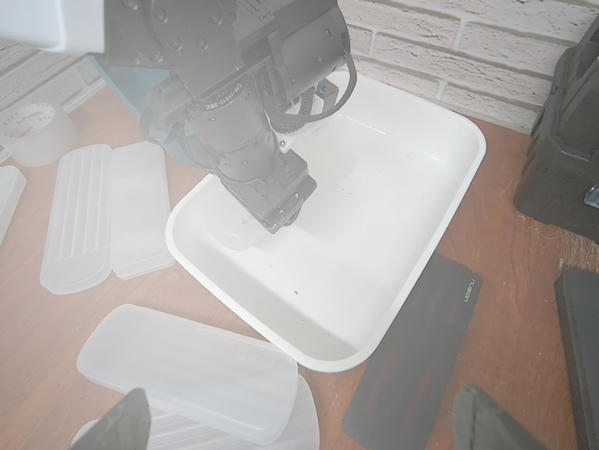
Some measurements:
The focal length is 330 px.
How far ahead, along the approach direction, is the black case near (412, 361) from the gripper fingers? 16.6 cm from the fingertips.
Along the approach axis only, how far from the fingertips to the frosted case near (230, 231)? The frosted case near (230, 231) is 27.5 cm ahead.
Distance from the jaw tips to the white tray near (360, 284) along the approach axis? 24.8 cm from the fingertips.
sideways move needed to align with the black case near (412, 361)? About 10.1 cm right, I think.
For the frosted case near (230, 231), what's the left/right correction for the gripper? Best guess: 8.9 cm left.
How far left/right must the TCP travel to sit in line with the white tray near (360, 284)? 6.0 cm right or so.
